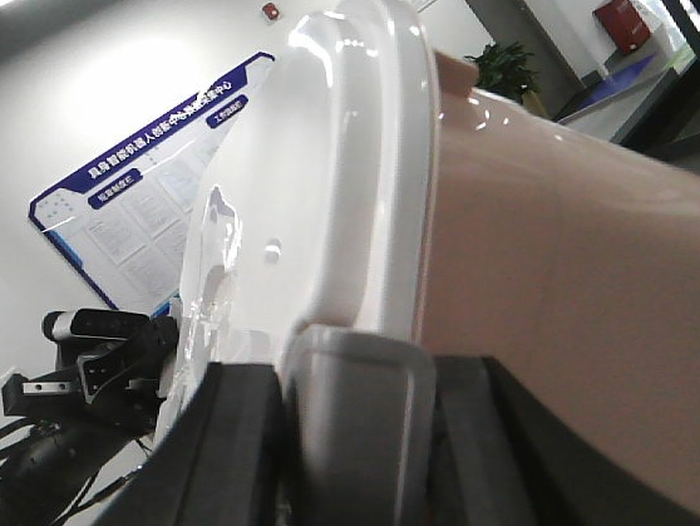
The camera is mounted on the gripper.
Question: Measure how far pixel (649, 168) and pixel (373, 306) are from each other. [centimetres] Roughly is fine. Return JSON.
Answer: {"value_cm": 11}

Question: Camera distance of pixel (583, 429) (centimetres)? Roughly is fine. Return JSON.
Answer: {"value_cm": 15}

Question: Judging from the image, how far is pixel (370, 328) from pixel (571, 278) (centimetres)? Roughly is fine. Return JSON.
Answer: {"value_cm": 6}

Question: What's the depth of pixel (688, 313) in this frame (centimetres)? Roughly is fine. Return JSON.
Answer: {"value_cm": 16}

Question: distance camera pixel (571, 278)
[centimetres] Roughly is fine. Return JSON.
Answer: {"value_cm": 14}

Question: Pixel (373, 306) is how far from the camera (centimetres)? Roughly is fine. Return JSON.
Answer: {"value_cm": 11}

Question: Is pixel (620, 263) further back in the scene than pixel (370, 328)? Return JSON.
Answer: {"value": true}

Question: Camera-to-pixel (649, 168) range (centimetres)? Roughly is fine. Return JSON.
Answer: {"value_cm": 18}

